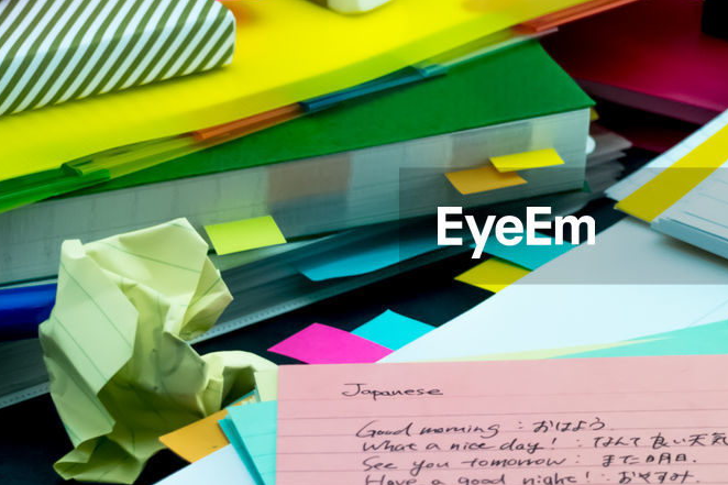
What's the camera depth reading for the colorful sticky note seen at column 329, row 346?
Answer: 47.7 centimeters.
Depth of the pink index card seen at column 595, row 466 from the viewer?
Answer: 43.2 centimeters.
is the spot at pixel column 676, row 285 closer than 100 centimeters to the camera
Write 1 for yes and 0 for no.
Answer: 1
